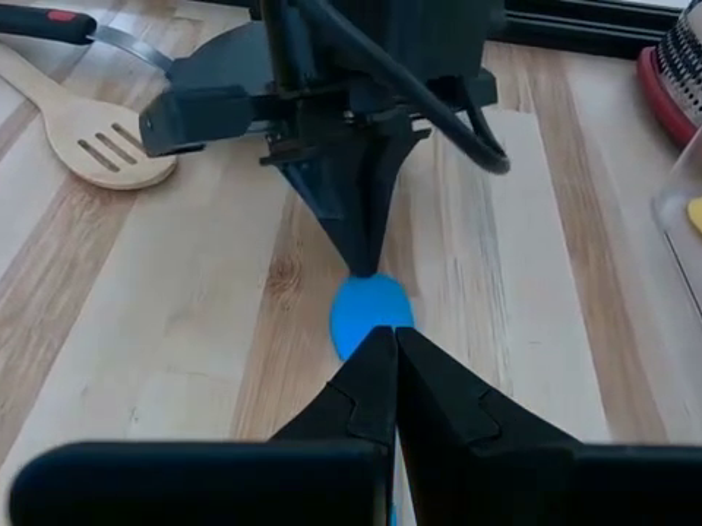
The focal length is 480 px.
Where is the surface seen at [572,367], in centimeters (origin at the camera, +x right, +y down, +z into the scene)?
(11.4, 5.4, 24.3)

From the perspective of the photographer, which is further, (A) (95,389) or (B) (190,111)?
(A) (95,389)

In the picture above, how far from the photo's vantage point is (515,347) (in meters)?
0.247

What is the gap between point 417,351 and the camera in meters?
0.088

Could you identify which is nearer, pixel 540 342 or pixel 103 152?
pixel 540 342

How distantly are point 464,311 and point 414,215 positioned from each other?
2.83 inches

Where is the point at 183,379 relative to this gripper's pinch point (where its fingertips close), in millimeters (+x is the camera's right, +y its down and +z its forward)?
(-88, 35, 111)

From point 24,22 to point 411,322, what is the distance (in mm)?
348

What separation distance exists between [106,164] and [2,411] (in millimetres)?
152

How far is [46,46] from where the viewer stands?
0.362 meters

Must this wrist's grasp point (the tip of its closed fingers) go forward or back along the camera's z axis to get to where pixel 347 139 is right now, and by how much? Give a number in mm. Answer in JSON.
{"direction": "forward", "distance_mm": 108}

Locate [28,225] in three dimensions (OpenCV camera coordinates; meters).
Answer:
(-0.180, -0.021, 0.263)

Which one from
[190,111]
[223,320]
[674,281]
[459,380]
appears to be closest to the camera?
[459,380]

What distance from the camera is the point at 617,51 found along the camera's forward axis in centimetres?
43.5

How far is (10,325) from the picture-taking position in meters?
0.228

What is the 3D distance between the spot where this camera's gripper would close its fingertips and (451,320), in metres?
0.151

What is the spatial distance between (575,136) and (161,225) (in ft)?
0.992

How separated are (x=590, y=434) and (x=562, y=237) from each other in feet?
0.405

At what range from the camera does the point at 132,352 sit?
225 mm

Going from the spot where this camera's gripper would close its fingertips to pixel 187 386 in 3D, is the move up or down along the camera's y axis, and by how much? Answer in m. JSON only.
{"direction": "down", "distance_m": 0.038}

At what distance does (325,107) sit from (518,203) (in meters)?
0.160

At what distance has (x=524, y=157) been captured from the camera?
341 mm

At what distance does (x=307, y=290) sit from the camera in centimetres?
25.6

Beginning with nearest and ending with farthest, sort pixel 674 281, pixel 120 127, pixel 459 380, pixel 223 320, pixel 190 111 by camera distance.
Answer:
pixel 459 380 < pixel 190 111 < pixel 223 320 < pixel 674 281 < pixel 120 127

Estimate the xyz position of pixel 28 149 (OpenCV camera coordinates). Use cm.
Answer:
(-20.3, -7.1, 29.7)

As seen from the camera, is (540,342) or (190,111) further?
(540,342)

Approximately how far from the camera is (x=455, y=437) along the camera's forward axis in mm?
60
